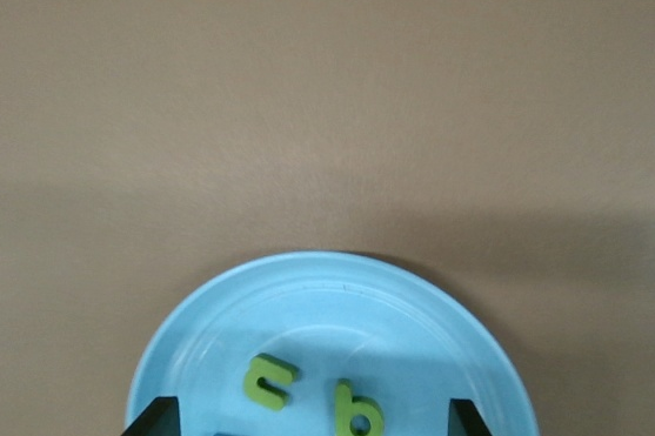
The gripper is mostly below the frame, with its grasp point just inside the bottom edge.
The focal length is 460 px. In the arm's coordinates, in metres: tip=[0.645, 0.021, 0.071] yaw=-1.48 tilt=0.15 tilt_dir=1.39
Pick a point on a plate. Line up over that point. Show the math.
Plate: at (314, 299)
Spot straight below the gripper: (342, 367)
Gap right in the image: about -0.013 m
Gap up in the image: about 0.036 m
Image right, in the arm's axes = (cos(yaw), sin(yaw)) = (cos(-1.48), sin(-1.48)) = (0.091, -0.996)
Image up, in the arm's axes = (-sin(yaw), cos(yaw)) = (0.996, 0.091)
Move = gap right * image right + gap up * image up = -0.013 * (0.091, -0.996) + 0.036 * (0.996, 0.091) = (0.035, 0.016) m
Target = tip + move = (0.645, 0.021) + (0.035, 0.016) = (0.680, 0.037) m
Length of the move = sqrt(0.035^2 + 0.016^2) = 0.038 m
Lined up before the move (within 0.02 m)? 0.038 >= 0.02, so no
